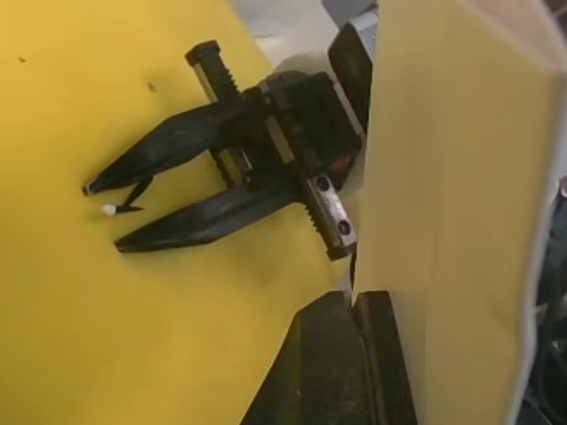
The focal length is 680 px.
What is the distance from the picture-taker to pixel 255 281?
0.291 metres

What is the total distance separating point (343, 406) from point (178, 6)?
1.126 feet

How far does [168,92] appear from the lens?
12.41 inches

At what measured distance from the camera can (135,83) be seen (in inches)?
11.74

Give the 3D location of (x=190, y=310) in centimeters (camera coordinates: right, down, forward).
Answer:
(-3.3, 3.5, 24.6)

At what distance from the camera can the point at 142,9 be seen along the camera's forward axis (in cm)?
33.9

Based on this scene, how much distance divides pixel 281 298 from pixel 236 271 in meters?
0.028

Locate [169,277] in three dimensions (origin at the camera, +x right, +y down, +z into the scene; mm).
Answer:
(-40, 24, 245)

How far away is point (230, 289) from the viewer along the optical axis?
0.273 m

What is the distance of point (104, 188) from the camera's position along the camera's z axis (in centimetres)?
23.7

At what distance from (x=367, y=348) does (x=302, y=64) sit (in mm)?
234

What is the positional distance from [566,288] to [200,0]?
0.257 meters

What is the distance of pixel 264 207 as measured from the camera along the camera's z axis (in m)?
0.265

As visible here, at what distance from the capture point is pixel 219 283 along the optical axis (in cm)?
26.9

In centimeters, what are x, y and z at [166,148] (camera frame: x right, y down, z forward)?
(-4.0, -2.2, 24.4)

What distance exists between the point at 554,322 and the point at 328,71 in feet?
0.569

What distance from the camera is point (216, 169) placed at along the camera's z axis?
309 mm
